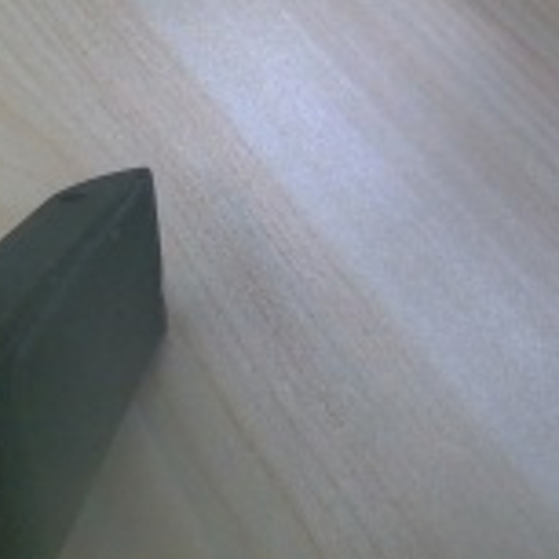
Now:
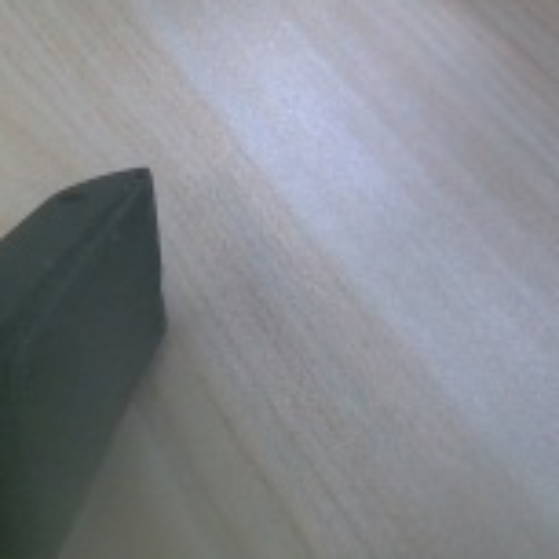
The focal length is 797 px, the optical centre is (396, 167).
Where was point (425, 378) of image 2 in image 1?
[425, 365]
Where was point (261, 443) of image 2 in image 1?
[262, 430]
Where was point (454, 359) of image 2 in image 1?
[454, 347]
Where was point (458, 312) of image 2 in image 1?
[457, 300]
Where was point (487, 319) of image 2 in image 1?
[486, 307]
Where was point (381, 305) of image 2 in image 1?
[381, 293]
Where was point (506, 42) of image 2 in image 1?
[504, 33]
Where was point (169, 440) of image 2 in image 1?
[171, 426]
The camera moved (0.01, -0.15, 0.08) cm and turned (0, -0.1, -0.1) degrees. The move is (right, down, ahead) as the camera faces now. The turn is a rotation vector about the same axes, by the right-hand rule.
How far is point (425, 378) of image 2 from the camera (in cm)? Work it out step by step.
Same point in image 1: (425, 365)
Lens distortion: small
Without the rotation = (425, 365) rotated by (0, 0.1, 0.1) degrees = (426, 365)
Parallax in y = 365 - 378 = -13 px
Pixels from centre = 365 - 167 = 198 px
Depth = (focal length * move down - pixels from centre * move ahead) / parallax = (797 * (-0.15) - 198 * 0.08) / (-13) = (-119.55 - 15.84) / (-13) = -135.39 / (-13) = 10.4 cm
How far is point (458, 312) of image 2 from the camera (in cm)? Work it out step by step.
Same point in image 1: (457, 300)
Lens distortion: small
Without the rotation = (457, 300) rotated by (0, 0.1, 0.1) degrees = (458, 300)
Parallax in y = 300 - 312 = -12 px
Pixels from centre = 300 - 167 = 133 px
Depth = (focal length * move down - pixels from centre * move ahead) / parallax = (797 * (-0.15) - 133 * 0.08) / (-12) = (-119.55 - 10.64) / (-12) = -130.19 / (-12) = 10.8 cm
